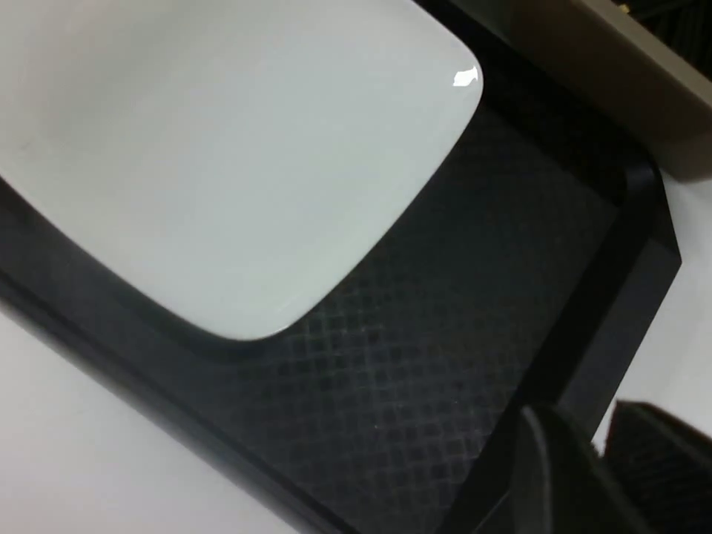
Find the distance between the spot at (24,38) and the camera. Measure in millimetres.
354 millimetres

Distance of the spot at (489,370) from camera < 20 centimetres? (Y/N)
N

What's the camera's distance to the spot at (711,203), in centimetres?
45.6 centimetres

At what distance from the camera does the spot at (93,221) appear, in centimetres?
33.9 centimetres

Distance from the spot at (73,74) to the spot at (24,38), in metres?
0.029 metres

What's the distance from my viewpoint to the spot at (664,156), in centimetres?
43.2 centimetres

